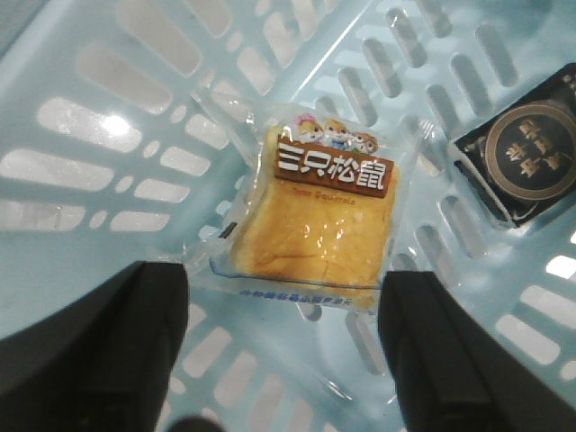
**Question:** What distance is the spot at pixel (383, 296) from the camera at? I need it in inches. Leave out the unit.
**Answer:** 4.4

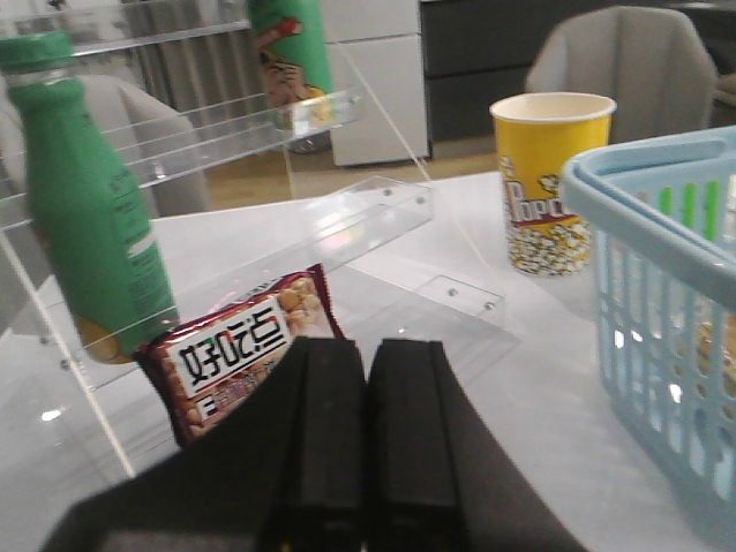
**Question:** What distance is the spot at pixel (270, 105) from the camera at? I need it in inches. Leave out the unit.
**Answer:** 20.3

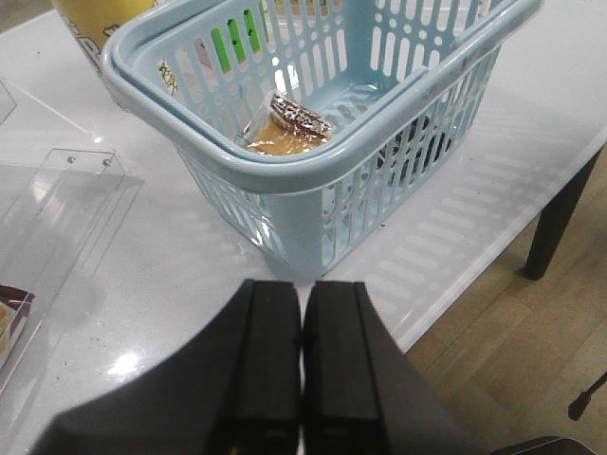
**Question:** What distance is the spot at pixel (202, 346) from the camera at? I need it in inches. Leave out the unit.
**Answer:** 3.3

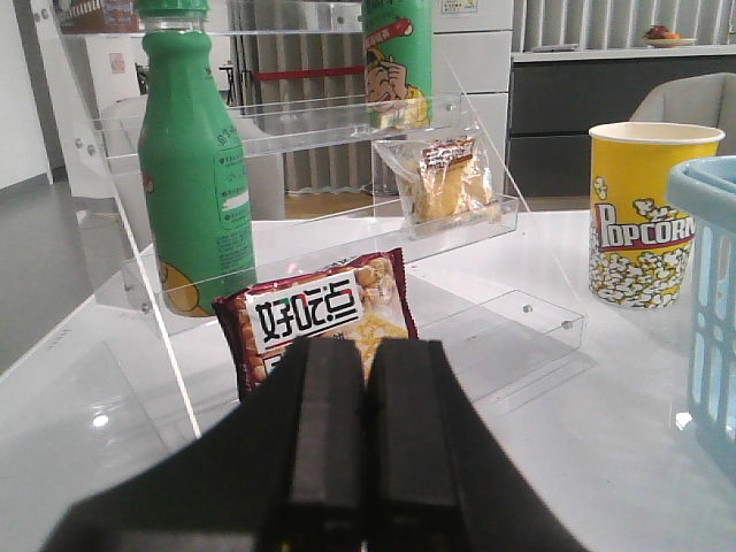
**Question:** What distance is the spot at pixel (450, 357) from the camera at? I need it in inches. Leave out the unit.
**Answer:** 20.4

